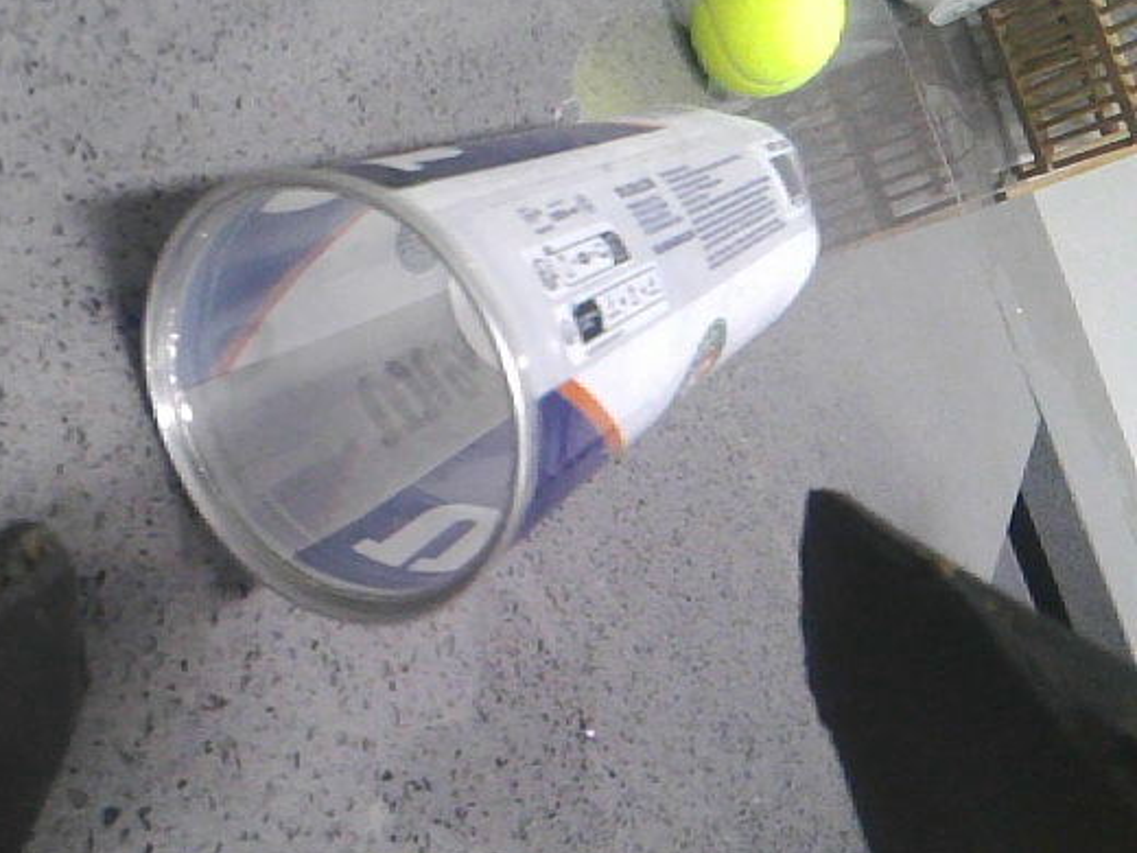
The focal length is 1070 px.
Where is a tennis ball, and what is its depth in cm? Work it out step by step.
Location: (770, 9)
Endpoints: (692, 18), (845, 18)
Size in pixels = 845 − 692 = 153 px
Actual size ≈ 6.7 cm
Distance from the camera = focal length × actual size ÷ size in pixels = 1070 × 6.7 ÷ 153 = 46.9 cm
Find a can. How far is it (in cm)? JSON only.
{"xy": [401, 375], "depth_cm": 24.8}
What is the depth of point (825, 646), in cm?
10.2
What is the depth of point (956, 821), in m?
0.081
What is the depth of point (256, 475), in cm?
20.4
